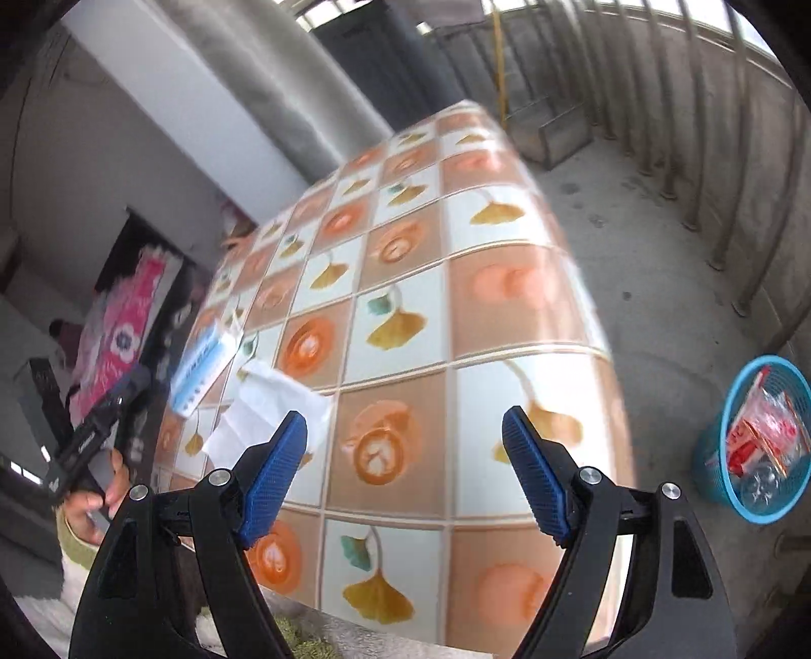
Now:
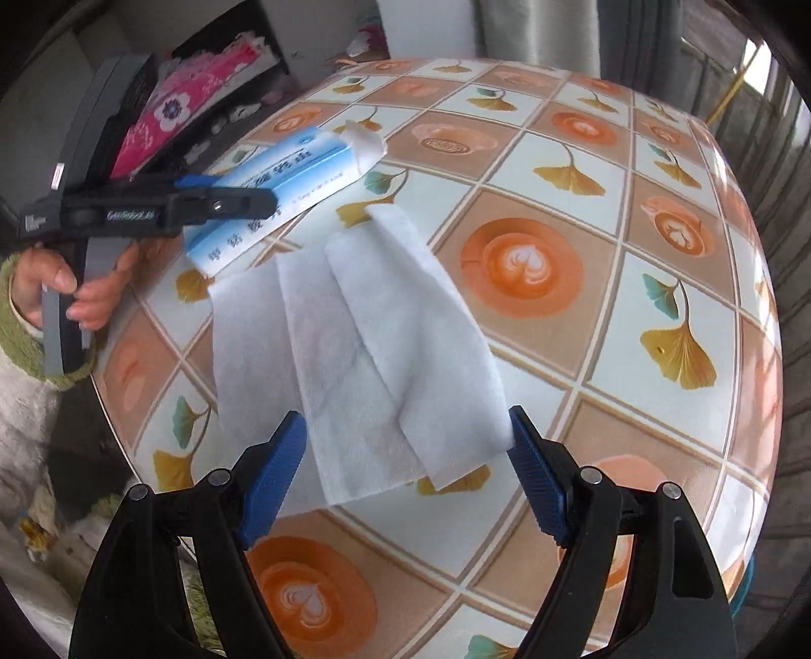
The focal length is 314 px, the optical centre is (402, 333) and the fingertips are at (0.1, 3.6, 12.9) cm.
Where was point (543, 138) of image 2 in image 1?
[316, 256]
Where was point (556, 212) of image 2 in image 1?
[320, 305]
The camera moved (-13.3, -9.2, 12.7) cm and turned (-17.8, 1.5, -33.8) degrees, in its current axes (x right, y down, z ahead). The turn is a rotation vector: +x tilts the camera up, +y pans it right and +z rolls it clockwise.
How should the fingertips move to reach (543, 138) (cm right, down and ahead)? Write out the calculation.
Same point in image 1: (316, 256)
Lens distortion: too large to triangulate
Depth by eye ≈ 21.0 cm
Right of the camera ≈ 12.1 cm
Down from the camera ≈ -16.8 cm
From the fingertips = (right, down, depth) - fingertips = (12.1, -16.8, 21.0) - (0.1, 3.6, 12.9) = (12.0, -20.4, 8.1) cm
Between the fingers? no
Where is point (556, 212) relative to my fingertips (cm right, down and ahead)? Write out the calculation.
Same point in image 1: (320, 305)
Lens distortion: too large to triangulate
Depth by eye ≈ 17.0 cm
Right of the camera ≈ 9.8 cm
Down from the camera ≈ -7.7 cm
From the fingertips = (right, down, depth) - fingertips = (9.8, -7.7, 17.0) - (0.1, 3.6, 12.9) = (9.7, -11.3, 4.1) cm
Between the fingers? no
